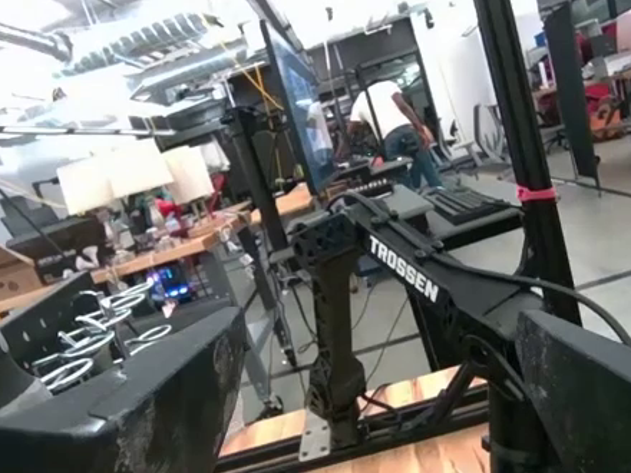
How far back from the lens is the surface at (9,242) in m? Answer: 2.23
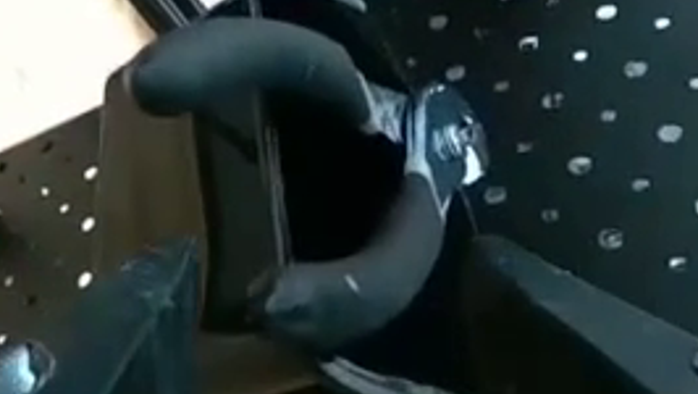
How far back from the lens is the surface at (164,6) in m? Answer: 0.66
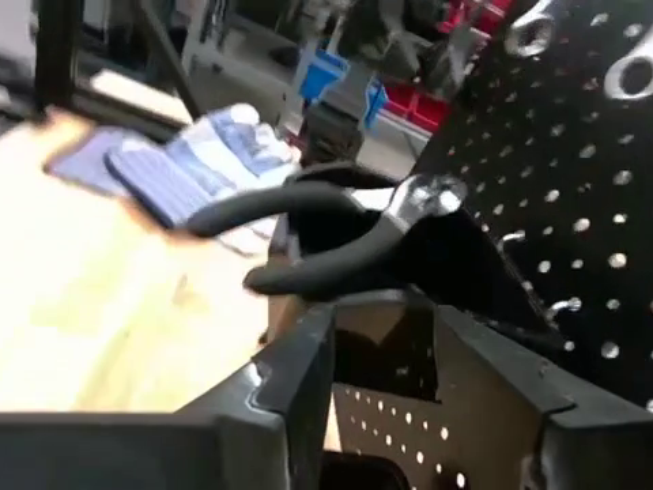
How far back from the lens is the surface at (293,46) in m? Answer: 3.04
